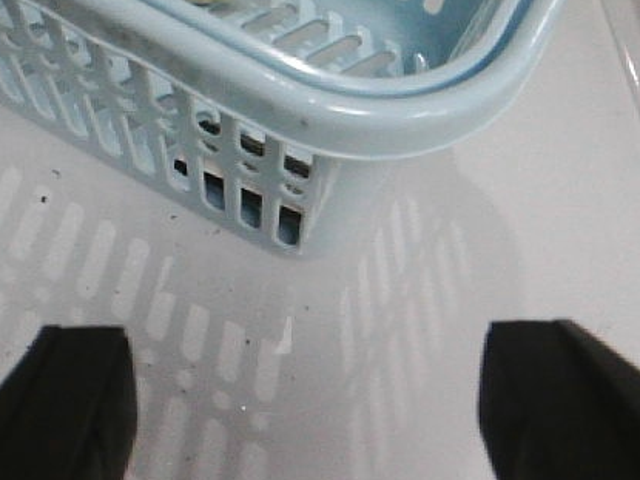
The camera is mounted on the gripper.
Camera-to-spot at pixel (267, 474) range?
=> around 0.341 metres
Camera-to-spot at pixel (25, 326) range?
=> around 0.351 metres
Camera-to-spot at pixel (341, 398) range?
=> around 0.358 metres
Camera-to-spot at pixel (555, 456) range?
=> around 0.087 metres
Camera-to-spot at pixel (306, 213) range?
=> around 0.311 metres
